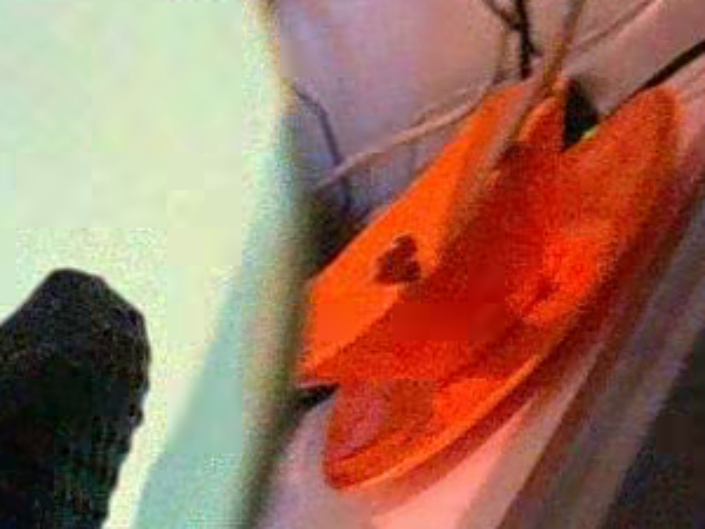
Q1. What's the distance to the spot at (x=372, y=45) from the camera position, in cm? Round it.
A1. Maybe 61 cm.

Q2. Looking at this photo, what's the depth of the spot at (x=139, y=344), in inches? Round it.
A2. I'd say 4 in.

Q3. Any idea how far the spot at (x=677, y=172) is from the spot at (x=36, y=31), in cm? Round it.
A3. I get 27 cm.

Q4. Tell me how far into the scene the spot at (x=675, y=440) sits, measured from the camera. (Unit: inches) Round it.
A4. It's 11 in away.

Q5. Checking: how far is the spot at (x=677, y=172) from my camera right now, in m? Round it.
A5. Approximately 0.37 m.

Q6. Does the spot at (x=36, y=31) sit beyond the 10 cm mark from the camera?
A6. yes

